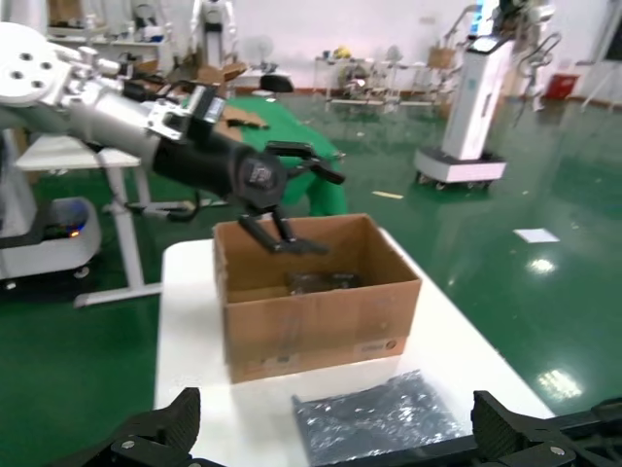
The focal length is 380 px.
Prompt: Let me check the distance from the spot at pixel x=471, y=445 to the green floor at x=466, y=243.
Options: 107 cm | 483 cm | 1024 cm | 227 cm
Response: 227 cm

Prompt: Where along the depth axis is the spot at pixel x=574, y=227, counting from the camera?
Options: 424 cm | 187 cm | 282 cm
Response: 282 cm

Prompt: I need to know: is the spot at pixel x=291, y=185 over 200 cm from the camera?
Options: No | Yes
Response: No

